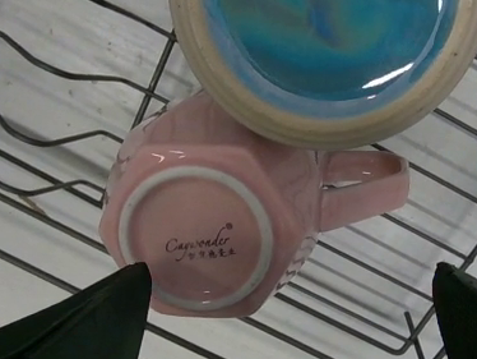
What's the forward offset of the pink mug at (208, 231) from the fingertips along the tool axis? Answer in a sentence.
The pink mug at (208, 231) is 7 mm ahead.
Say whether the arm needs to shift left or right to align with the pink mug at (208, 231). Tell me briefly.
Left!
